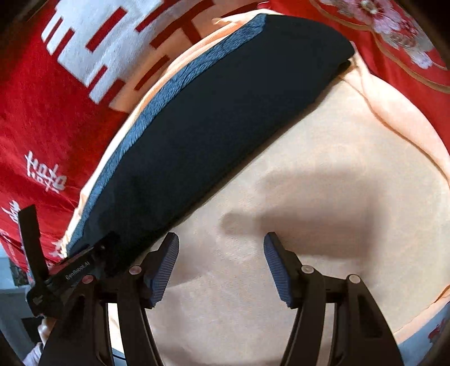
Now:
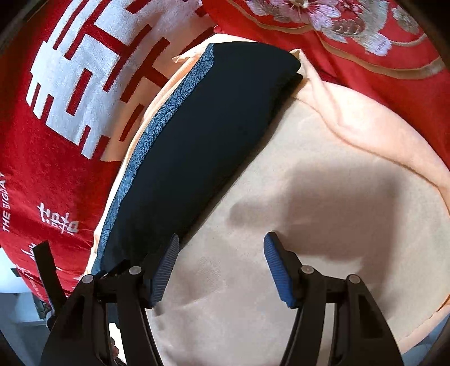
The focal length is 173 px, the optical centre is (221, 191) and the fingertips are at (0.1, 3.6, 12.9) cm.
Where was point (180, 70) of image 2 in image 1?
[220, 31]
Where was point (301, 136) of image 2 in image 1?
[342, 114]
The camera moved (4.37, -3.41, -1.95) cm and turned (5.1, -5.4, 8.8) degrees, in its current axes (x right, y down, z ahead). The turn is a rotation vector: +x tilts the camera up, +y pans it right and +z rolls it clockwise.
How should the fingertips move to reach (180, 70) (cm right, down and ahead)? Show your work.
Match in image 1: (220, 31)
Lens distortion: large, but it mostly cancels out here
Without the rotation = (220, 31) rotated by (-5.1, 5.4, -8.8) degrees = (214, 58)
Shift in x = 214 - 180 = 34 px
Pixels from centre = 214 - 221 = -7 px
Depth = (focal length × move right - pixels from centre × move ahead) / shift = (173 × 4.37 - (-7) × (-1.95)) / 34 = (756.01 - 13.65) / 34 = 742.36 / 34 = 21.8 cm
Right of the camera ≈ -6.3 cm
Down from the camera ≈ -19.1 cm
Offset = (right, down, depth) - fingertips = (-6.3, -19.1, 21.8) - (0.1, 3.6, 12.9) = (-6.4, -22.7, 8.9) cm
Between the fingers? no
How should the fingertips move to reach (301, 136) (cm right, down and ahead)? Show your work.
Match in image 1: (342, 114)
Lens distortion: too large to triangulate
Depth by eye ≈ 12.4 cm
Right of the camera ≈ 6.5 cm
Down from the camera ≈ -4.4 cm
Offset = (right, down, depth) - fingertips = (6.5, -4.4, 12.4) - (0.1, 3.6, 12.9) = (6.4, -8.0, -0.5) cm
Between the fingers? no
